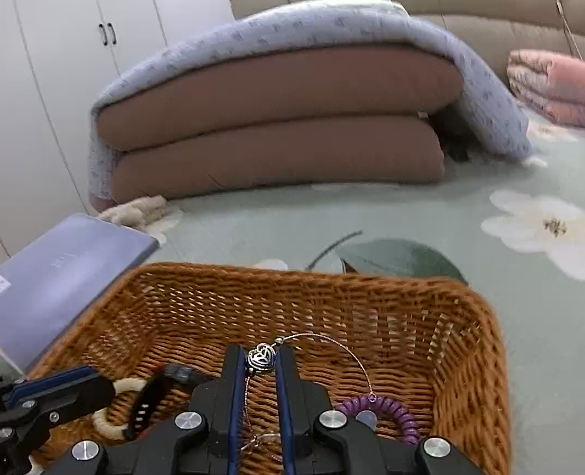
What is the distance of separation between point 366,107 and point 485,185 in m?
0.215

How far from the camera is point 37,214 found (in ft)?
3.227

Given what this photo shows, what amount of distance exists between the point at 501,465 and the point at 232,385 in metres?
0.117

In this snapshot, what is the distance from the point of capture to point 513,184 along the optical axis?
1.462ft

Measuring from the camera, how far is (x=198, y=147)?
53.4 centimetres

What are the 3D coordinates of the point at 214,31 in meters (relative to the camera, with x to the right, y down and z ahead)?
(-0.116, -0.338, 0.464)

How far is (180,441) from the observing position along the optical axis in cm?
6.5

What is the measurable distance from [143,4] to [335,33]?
169.6cm

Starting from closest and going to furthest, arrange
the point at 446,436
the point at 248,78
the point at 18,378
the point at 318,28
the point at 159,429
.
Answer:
the point at 159,429, the point at 446,436, the point at 18,378, the point at 318,28, the point at 248,78

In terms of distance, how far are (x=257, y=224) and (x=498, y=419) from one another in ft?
1.238

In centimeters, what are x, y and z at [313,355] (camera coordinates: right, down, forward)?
(1.6, 8.4, 23.0)

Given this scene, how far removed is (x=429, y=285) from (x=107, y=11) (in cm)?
182.4

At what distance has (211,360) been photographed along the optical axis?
240mm

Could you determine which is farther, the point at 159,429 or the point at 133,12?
the point at 133,12

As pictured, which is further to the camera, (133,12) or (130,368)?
(133,12)

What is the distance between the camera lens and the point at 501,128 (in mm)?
457

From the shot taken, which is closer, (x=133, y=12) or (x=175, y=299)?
(x=175, y=299)

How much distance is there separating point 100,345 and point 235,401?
200 mm

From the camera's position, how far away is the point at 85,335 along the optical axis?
0.710 feet

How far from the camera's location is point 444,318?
193 mm

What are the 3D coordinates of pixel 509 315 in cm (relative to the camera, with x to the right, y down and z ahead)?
(18.8, 6.1, 24.0)

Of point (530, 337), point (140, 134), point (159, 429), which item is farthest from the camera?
point (140, 134)

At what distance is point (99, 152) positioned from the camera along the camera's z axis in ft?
1.928
